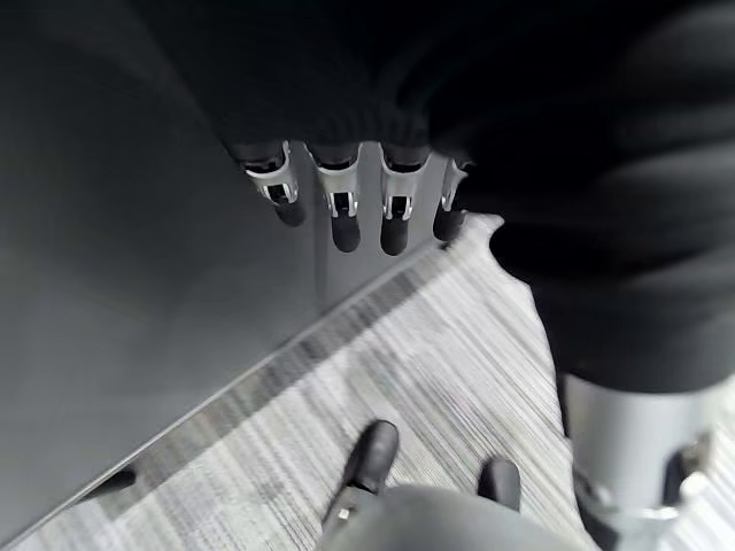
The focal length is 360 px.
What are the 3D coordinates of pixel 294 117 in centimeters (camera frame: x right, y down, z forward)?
(-1.8, -3.9, 7.8)

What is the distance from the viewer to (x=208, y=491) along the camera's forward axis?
1.917 feet

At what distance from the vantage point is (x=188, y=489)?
583mm

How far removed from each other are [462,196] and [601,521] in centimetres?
11.2

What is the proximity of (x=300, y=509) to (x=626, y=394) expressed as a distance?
0.62 m

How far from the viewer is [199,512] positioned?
0.58 metres

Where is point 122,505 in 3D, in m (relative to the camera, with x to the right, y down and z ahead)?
(-0.406, 0.335, 0.580)

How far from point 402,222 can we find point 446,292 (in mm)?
555

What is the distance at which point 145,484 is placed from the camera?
0.59m

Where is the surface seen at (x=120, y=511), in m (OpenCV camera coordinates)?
(-0.408, 0.342, 0.577)

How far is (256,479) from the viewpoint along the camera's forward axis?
1.950ft

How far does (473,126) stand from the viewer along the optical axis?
2.44 inches

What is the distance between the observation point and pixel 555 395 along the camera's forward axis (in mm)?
660

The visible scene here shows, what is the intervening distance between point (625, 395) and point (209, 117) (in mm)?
117

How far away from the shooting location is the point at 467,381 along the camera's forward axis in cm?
65.6

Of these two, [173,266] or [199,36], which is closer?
[199,36]

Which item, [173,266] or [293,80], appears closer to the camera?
[293,80]

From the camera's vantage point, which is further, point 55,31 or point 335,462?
point 335,462

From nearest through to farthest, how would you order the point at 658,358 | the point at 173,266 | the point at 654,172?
the point at 654,172 < the point at 658,358 < the point at 173,266

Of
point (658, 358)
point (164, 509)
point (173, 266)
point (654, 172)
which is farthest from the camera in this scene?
point (164, 509)

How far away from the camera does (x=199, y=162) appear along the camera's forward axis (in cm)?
16.3

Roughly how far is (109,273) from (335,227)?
0.384 feet

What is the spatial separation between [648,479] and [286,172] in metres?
0.14
